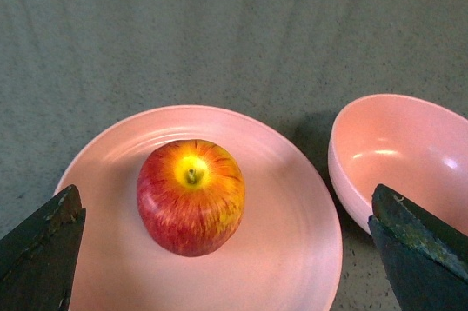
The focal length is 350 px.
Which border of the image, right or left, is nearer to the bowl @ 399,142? right
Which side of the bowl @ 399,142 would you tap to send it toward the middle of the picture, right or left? right
